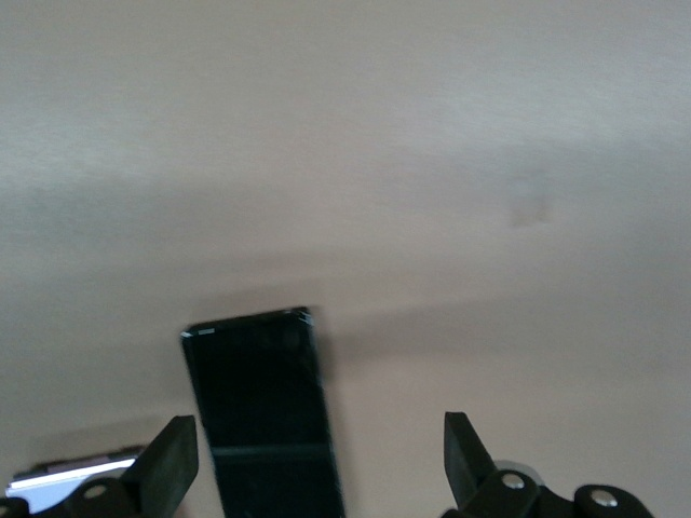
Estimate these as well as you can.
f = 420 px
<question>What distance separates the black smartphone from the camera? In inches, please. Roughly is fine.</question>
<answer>9 inches.</answer>
